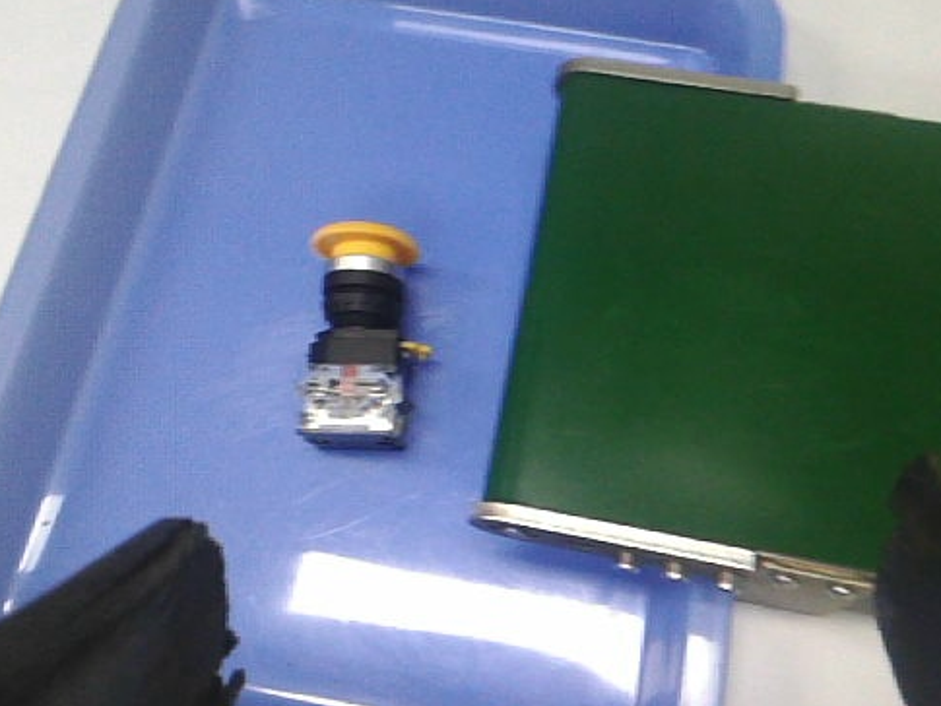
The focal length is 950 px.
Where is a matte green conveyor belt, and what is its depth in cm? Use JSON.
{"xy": [804, 319], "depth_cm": 29.0}
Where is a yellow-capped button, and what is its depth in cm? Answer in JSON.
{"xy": [359, 346], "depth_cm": 32.9}
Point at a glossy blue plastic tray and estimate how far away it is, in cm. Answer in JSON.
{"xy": [127, 280], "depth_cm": 37.1}
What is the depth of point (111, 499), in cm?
33.9
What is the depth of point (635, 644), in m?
0.315
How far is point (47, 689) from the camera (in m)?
0.069
